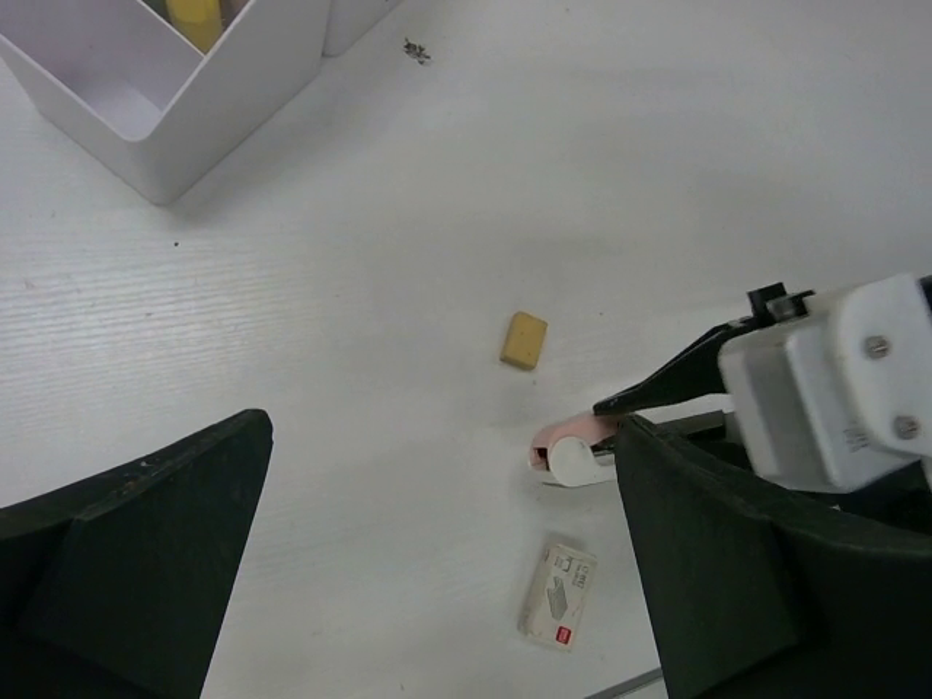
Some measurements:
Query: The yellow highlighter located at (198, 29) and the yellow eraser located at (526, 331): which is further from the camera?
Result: The more distant is the yellow eraser.
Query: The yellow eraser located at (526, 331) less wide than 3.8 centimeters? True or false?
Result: True
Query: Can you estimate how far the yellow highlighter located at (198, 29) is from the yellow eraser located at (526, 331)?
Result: About 23.8 centimeters, straight-line.
